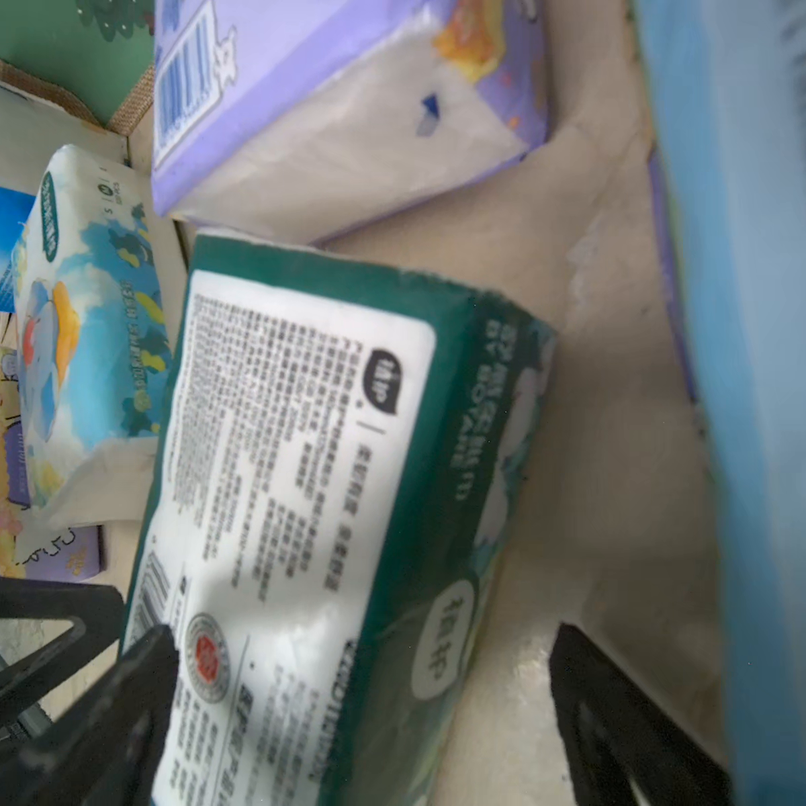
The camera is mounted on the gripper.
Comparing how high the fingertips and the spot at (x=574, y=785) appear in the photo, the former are higher.
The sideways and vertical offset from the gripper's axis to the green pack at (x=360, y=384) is 0.1 cm to the left and 5.5 cm up.
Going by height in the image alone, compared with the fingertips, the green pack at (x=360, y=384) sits higher.
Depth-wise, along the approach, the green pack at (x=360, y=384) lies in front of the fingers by 0.8 cm.
